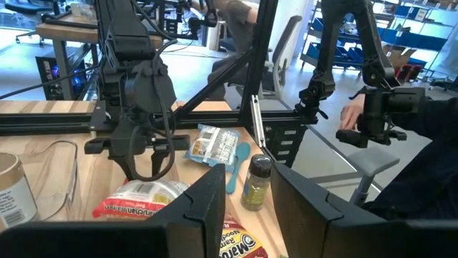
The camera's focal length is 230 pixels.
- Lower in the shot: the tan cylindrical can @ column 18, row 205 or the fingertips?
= the tan cylindrical can @ column 18, row 205
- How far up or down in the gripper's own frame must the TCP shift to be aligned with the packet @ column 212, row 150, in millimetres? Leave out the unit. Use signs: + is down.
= 166
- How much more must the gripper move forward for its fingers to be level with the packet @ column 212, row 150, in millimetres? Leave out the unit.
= 388
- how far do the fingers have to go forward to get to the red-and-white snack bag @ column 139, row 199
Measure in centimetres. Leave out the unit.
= 19.5
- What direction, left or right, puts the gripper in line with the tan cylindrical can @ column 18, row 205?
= left
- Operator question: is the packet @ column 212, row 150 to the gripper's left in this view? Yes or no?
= yes
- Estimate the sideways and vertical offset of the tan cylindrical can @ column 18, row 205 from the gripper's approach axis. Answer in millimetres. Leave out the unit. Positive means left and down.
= 303, 148
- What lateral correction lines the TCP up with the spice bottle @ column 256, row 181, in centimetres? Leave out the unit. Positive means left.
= -3.5
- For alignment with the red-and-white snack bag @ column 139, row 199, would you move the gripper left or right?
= left
